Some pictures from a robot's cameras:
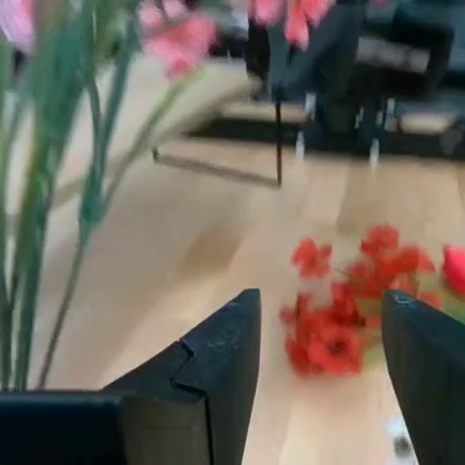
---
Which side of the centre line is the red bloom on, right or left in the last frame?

right

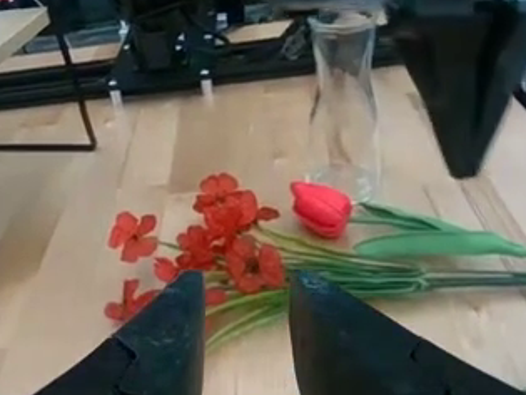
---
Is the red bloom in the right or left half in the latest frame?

left

